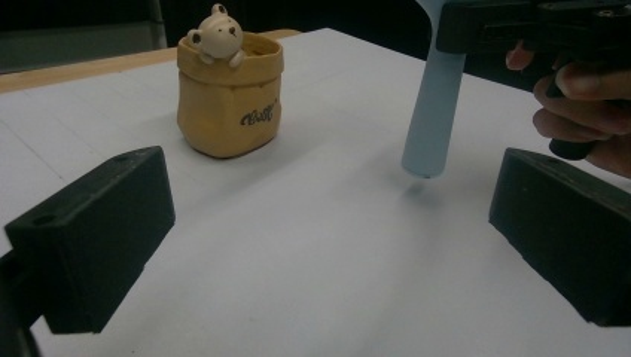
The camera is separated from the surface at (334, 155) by 0.279 metres.
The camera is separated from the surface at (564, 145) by 0.215 metres.
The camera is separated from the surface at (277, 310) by 0.160 metres.
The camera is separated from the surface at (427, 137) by 0.205 metres.
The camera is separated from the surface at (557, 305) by 0.185 metres.
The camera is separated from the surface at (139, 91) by 0.325 metres.
